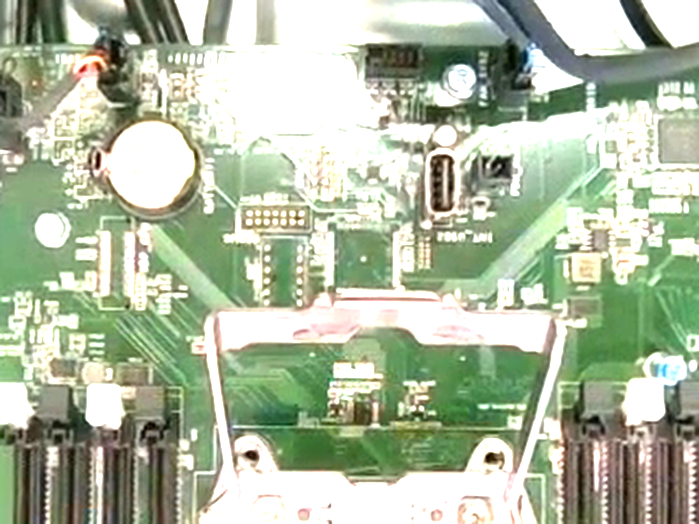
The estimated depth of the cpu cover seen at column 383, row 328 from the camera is 20 cm.
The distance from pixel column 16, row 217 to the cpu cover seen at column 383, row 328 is 9 cm.
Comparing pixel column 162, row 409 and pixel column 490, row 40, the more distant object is pixel column 490, row 40.
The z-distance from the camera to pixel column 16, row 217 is 20 cm.
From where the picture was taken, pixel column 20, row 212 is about 20 cm away.
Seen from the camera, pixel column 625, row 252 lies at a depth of 20 cm.
